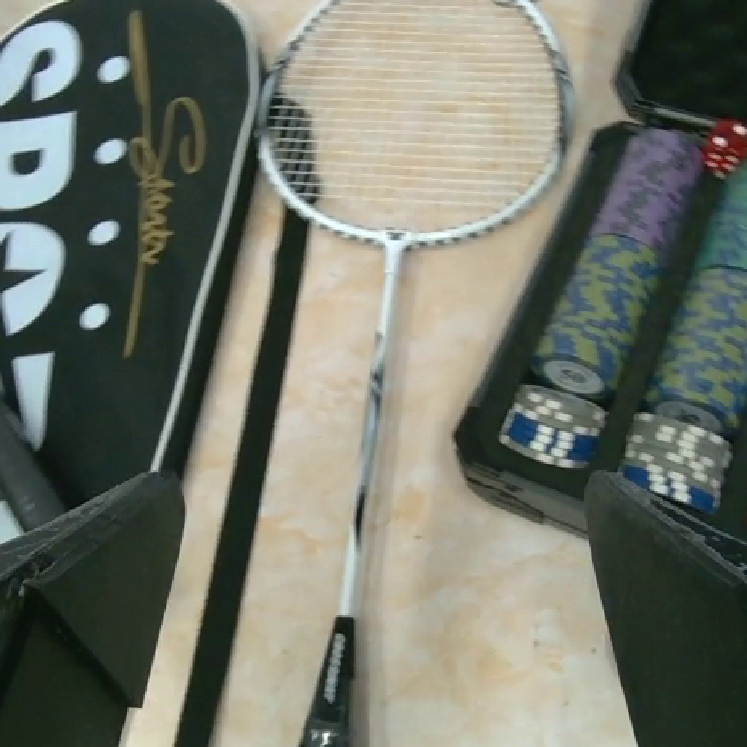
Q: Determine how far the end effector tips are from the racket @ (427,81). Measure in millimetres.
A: 397 millimetres
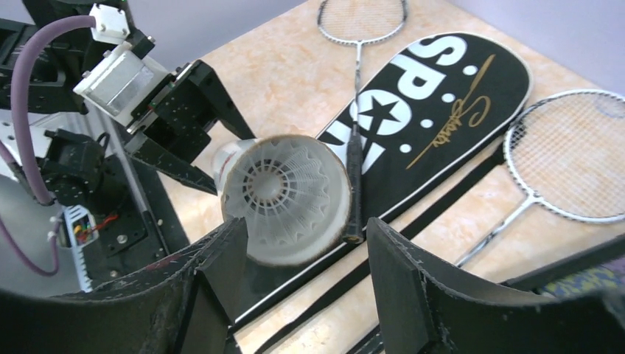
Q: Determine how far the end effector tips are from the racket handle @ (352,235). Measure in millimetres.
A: 285 millimetres
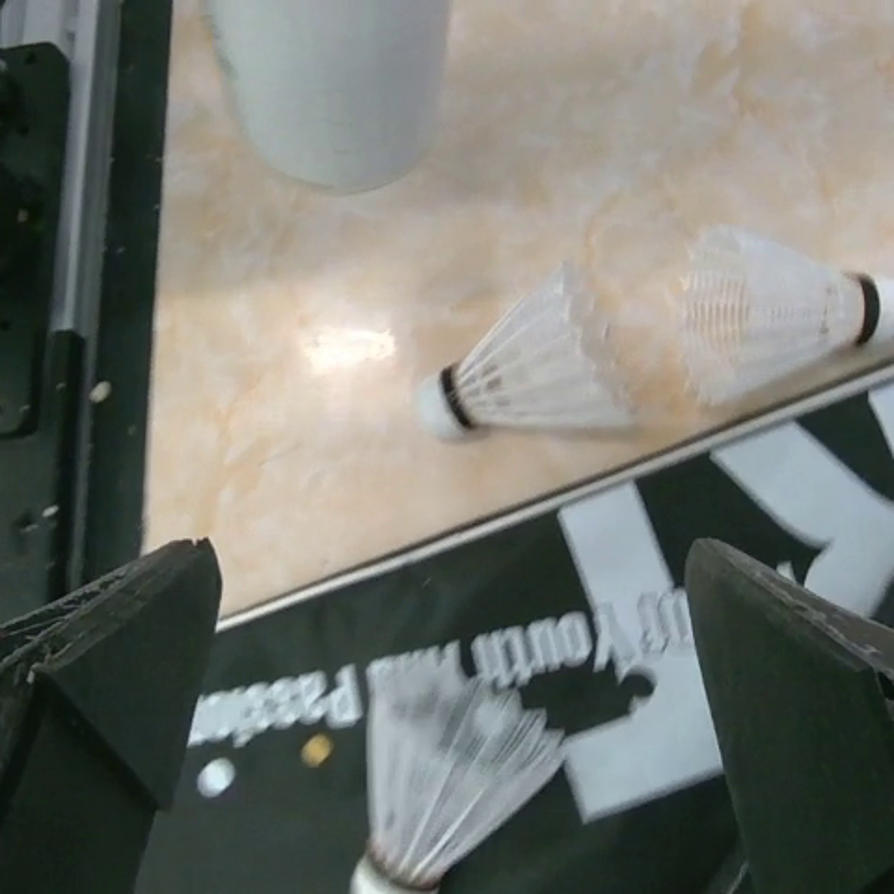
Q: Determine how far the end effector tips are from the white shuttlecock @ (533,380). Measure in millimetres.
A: 141 millimetres
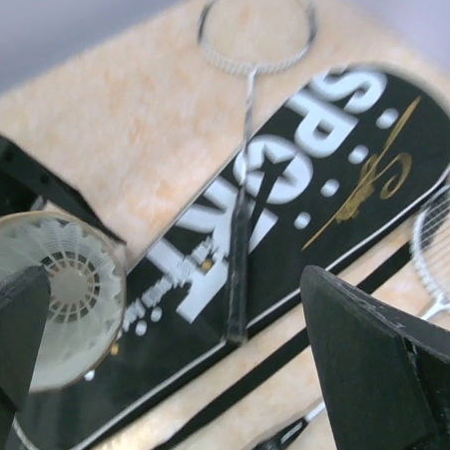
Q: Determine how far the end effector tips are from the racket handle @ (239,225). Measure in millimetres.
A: 407 millimetres
